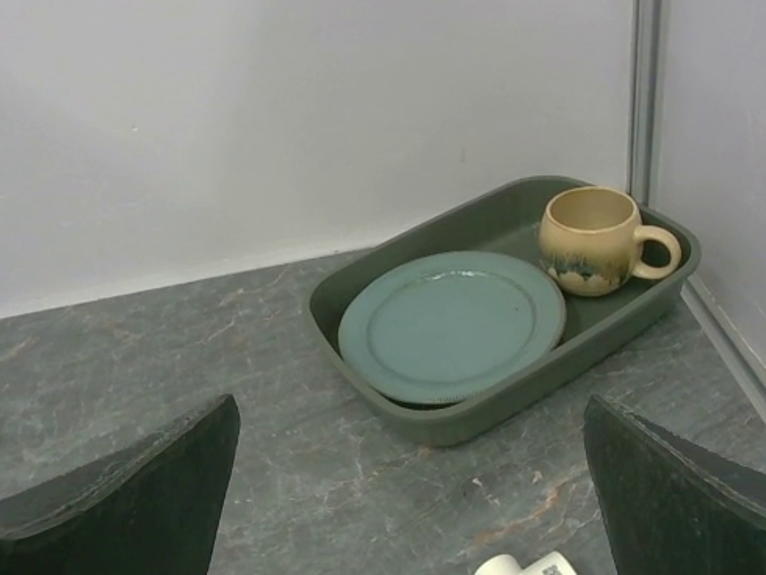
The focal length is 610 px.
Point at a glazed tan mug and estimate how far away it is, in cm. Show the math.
Location: (592, 234)
Edge pixels: (542, 254), (646, 225)
Size in pixels = √((646 − 542)² + (254 − 225)²) = 108 px
True size ≈ 9.9 cm
Distance = focal length × true size ÷ size in pixels = 610 × 9.9 ÷ 108 = 55.9 cm
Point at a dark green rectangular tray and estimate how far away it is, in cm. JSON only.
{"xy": [498, 223], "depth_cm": 71.8}
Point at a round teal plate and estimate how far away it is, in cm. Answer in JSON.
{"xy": [445, 325], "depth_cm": 60.2}
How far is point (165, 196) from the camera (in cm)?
75.4
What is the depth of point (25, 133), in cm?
69.3
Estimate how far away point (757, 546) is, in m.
0.07
